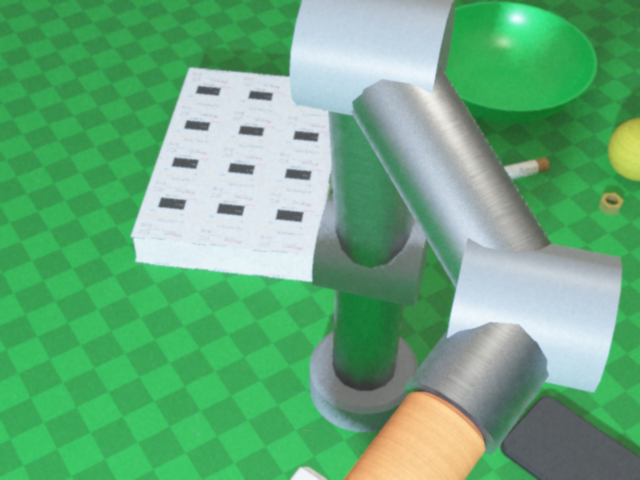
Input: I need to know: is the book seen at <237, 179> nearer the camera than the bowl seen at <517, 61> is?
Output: Yep
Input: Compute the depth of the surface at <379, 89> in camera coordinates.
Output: About 0.508 m
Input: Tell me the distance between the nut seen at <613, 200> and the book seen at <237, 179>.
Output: About 0.370 m
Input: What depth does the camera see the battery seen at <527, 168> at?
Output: About 1.018 m
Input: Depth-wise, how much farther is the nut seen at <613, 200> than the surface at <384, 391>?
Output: About 0.191 m
